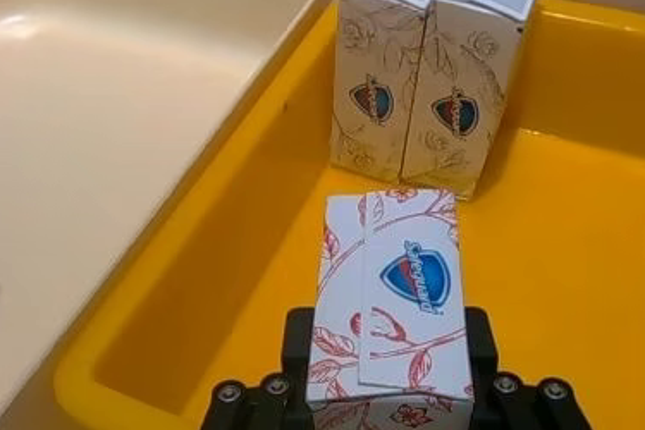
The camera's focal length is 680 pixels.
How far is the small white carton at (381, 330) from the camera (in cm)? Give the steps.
True span ≈ 3.3 cm
Opposite edges: (313, 330), (463, 330)
Span in pixels = 463 - 313 = 150 px
Depth = focal length · true span / span in pixels = 680 · 3.3 / 150 = 15.0 cm
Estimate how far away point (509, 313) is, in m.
0.27
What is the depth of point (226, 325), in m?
0.26
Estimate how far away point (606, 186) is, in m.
0.32
